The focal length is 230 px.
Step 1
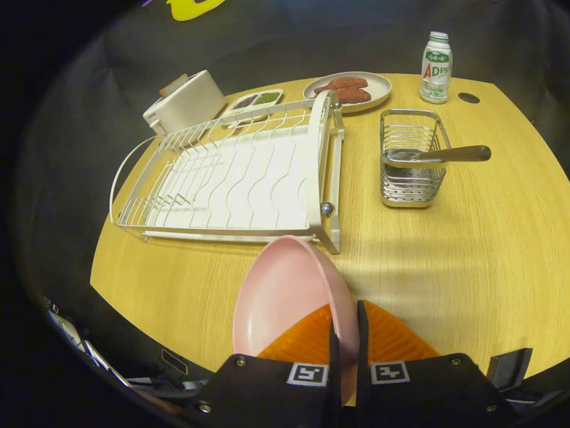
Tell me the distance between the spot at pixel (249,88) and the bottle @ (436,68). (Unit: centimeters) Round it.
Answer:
That's roughly 60 cm.
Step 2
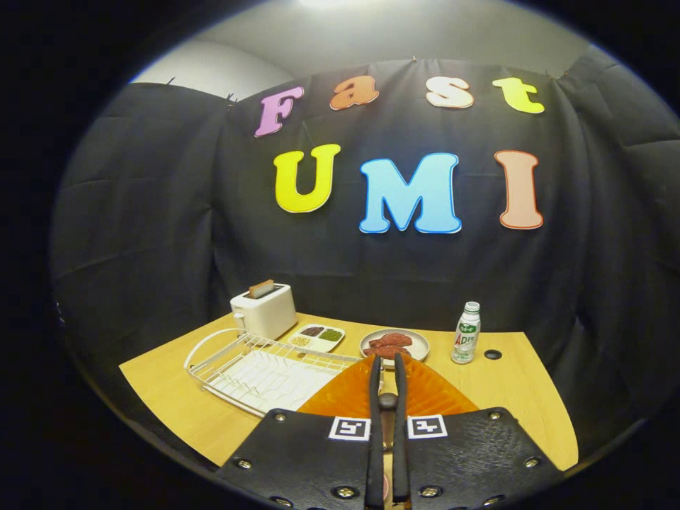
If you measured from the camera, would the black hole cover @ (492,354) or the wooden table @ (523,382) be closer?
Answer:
That's the wooden table.
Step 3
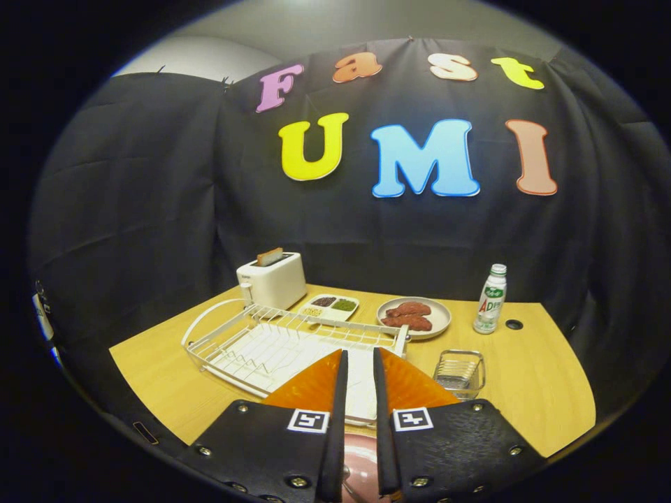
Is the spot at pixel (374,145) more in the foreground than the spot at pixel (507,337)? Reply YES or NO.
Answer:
NO
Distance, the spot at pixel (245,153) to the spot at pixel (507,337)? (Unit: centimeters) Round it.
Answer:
I get 127 cm.
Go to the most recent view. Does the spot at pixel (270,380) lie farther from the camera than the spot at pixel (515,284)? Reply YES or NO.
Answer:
NO
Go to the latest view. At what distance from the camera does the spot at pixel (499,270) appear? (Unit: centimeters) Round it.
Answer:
About 41 cm.
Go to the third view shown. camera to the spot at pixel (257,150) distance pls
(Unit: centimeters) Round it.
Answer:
91 cm from the camera.
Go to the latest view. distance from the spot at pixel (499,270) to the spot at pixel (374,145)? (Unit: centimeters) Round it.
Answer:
59 cm or so.
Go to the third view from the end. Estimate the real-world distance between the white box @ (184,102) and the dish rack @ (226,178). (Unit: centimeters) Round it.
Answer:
~31 cm
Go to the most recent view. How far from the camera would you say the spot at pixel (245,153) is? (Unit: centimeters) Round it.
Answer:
About 94 cm.
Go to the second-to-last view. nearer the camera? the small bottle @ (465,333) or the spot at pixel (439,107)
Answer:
The small bottle @ (465,333) is the nearer one.
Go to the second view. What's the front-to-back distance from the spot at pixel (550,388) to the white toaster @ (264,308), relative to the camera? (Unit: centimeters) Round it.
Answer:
40 cm.
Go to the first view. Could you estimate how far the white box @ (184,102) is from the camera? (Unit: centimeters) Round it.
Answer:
Depth: 47 cm.
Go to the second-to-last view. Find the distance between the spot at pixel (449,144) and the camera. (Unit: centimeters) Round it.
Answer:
Its depth is about 62 cm.
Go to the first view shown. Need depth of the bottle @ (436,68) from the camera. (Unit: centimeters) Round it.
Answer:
Estimated at 26 cm.
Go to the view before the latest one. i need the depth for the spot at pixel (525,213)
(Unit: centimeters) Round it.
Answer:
Around 54 cm.
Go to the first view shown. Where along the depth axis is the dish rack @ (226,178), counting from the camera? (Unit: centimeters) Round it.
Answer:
39 cm or so.
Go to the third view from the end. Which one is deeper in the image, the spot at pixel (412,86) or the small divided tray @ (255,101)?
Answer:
That's the small divided tray @ (255,101).
